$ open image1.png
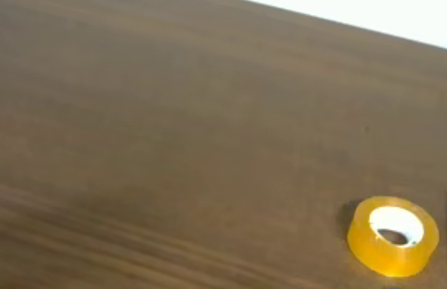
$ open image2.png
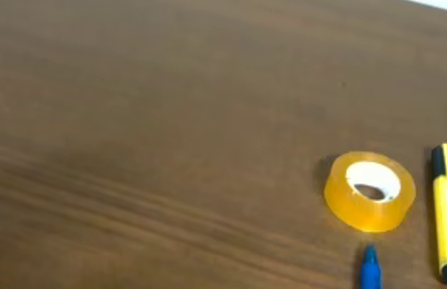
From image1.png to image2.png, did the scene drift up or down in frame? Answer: up
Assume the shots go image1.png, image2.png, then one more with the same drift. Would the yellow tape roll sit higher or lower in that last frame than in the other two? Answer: higher
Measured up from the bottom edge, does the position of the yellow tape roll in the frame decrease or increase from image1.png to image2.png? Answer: increase
